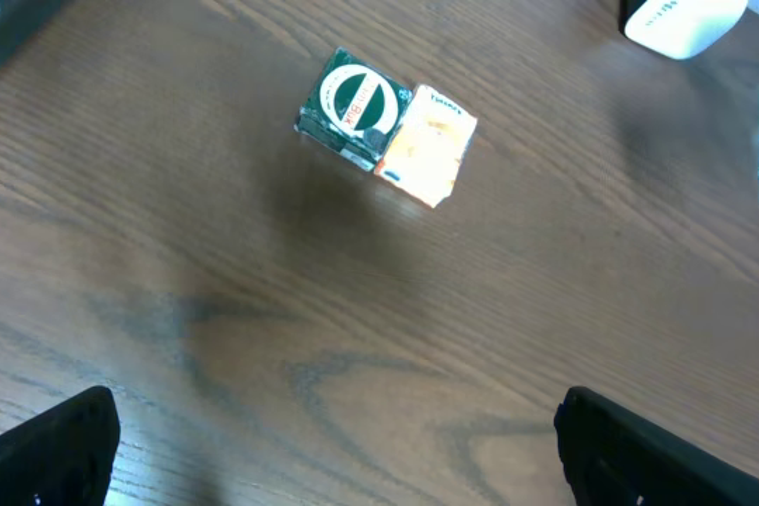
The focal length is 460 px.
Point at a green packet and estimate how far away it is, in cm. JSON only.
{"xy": [356, 104], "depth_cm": 30.7}
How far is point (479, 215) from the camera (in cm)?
34.7
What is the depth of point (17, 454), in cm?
6.9
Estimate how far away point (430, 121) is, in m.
0.315
